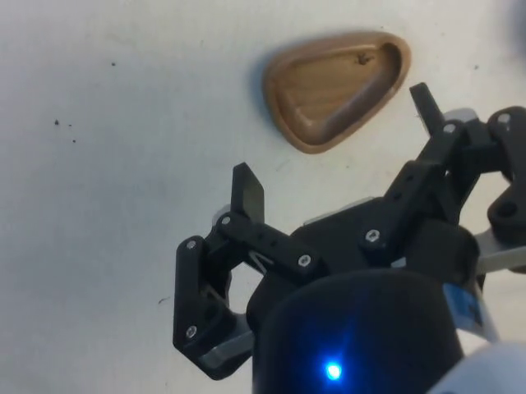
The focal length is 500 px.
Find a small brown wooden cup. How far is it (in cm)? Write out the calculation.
Pixel: (337, 86)
Endpoints: (274, 122), (394, 35)
Size in pixels = sqrt((394 - 274)**2 + (122 - 35)**2) = 148 px
Physical size ~ 9.4 cm
Depth = focal length * physical size / size in pixels = 500 * 9.4 / 148 = 31.8 cm
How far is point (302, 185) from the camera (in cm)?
38.9
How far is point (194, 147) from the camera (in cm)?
36.6
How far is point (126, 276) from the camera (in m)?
0.437
